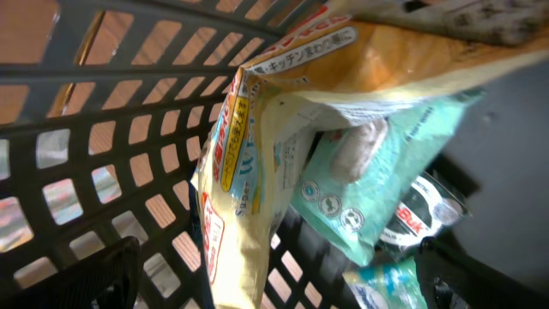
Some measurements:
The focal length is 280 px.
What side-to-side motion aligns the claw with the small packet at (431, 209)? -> Right: 10.1 cm.
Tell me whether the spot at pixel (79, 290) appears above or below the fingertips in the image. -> Below.
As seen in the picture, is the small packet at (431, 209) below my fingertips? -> No.
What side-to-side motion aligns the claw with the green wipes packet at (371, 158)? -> Right: 5.5 cm.
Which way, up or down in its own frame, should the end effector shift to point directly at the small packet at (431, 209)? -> Down.
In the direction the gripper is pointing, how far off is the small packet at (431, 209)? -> 7.5 cm.
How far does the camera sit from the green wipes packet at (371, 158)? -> 15.8 cm.
